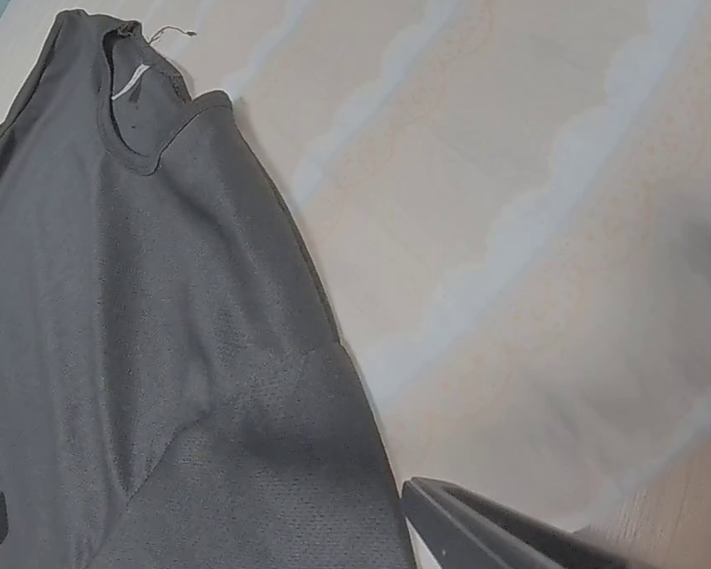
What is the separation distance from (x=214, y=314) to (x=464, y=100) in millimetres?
116

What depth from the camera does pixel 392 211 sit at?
14.8cm

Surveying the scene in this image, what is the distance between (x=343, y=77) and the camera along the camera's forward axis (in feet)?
0.559

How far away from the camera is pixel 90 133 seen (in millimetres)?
256

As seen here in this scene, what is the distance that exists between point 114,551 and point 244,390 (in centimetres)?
9.9

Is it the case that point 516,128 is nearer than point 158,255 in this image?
Yes

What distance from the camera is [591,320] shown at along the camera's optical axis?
11.7 cm

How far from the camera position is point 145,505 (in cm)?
14.8

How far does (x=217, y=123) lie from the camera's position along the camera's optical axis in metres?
0.185

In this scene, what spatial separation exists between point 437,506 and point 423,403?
44mm

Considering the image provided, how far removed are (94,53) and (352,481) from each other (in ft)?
1.158

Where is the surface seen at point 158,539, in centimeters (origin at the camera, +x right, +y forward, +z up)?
(-6.8, 14.1, -10.0)

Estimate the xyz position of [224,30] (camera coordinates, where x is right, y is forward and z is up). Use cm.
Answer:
(-6.5, 21.7, 14.4)

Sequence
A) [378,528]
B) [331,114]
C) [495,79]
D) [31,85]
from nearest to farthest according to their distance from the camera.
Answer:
[378,528], [495,79], [331,114], [31,85]

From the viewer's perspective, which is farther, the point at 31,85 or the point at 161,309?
the point at 31,85

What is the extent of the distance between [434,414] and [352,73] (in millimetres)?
128

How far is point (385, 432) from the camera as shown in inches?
5.18

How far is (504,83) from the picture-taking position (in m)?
0.138

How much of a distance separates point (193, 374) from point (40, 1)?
31.83 inches

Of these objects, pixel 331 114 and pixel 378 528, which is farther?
pixel 331 114

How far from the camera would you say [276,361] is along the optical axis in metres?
0.140

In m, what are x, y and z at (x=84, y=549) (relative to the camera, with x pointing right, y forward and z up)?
(-0.116, 0.158, -0.129)

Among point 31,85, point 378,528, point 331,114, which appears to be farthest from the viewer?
point 31,85
